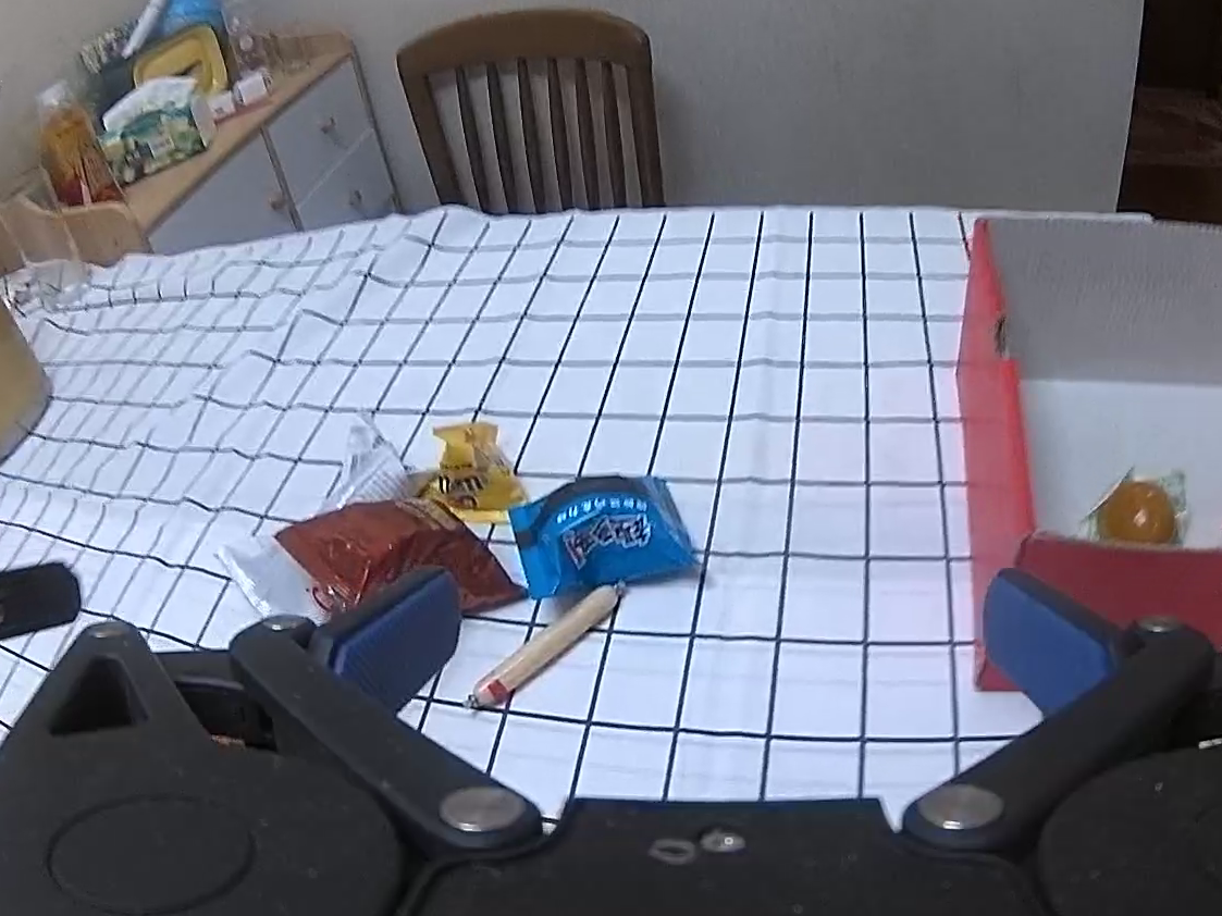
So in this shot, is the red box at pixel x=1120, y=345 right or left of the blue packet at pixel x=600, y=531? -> right
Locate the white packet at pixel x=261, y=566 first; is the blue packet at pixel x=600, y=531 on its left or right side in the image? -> right
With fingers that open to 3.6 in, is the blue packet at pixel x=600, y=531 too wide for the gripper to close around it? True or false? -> false
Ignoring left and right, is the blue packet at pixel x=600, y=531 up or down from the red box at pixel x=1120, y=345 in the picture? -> down
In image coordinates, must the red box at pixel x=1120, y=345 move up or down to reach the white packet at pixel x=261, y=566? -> down
